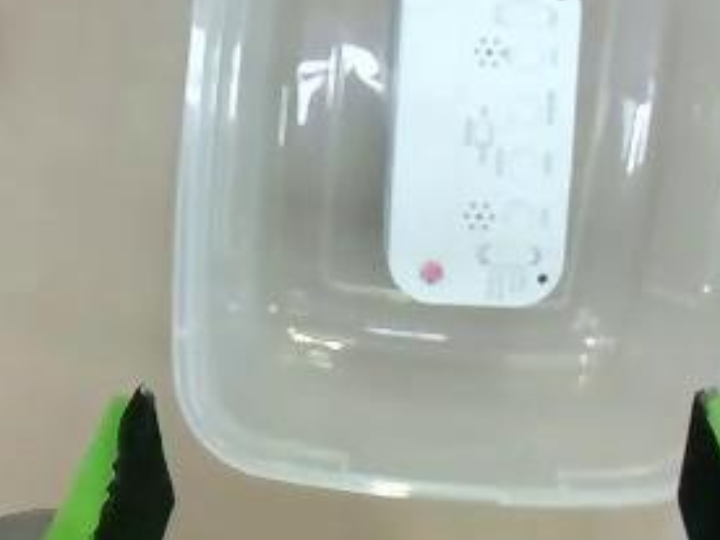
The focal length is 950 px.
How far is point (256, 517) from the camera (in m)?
0.431
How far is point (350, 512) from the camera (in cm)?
43.1
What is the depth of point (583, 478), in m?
0.316
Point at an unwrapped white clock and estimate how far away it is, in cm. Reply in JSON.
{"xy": [483, 129], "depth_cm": 36.1}
